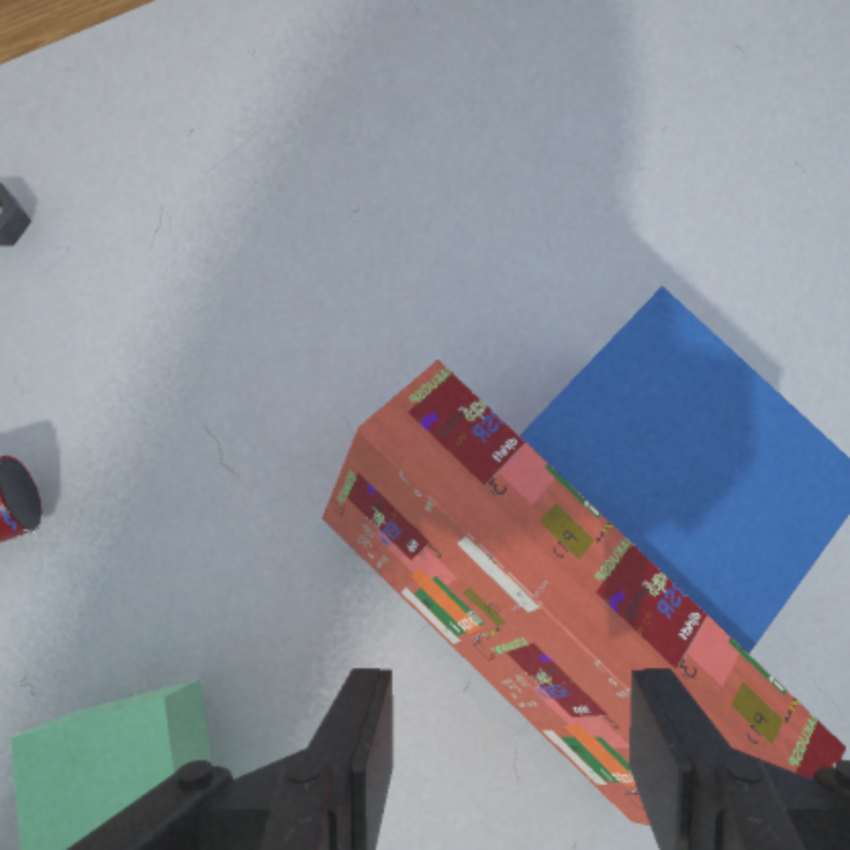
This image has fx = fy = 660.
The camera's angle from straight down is 14 deg.
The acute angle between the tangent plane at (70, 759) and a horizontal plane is 0 deg.
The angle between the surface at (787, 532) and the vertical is 90 deg.
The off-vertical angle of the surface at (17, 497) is 0 deg.
